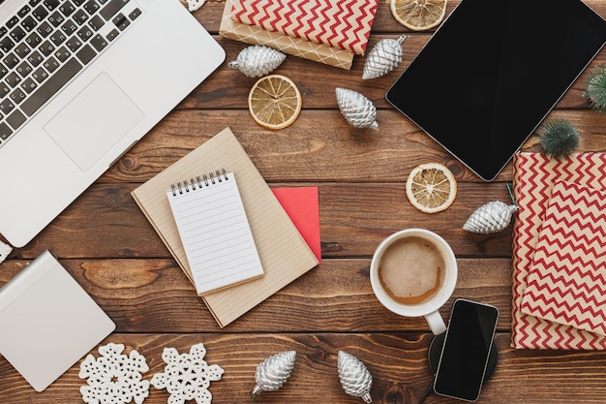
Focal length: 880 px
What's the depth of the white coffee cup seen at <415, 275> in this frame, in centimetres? 112.5 centimetres.
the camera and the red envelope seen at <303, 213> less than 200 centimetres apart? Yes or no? Yes.
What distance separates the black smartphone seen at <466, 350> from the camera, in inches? 44.3 inches.
